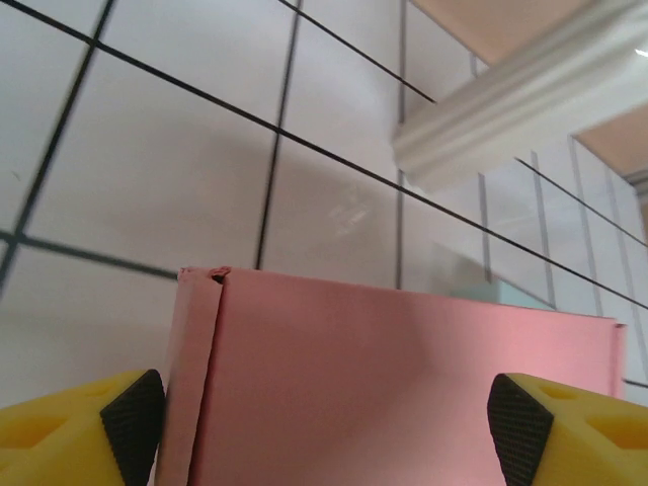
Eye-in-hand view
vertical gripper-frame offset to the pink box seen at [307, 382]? 0.004 meters up
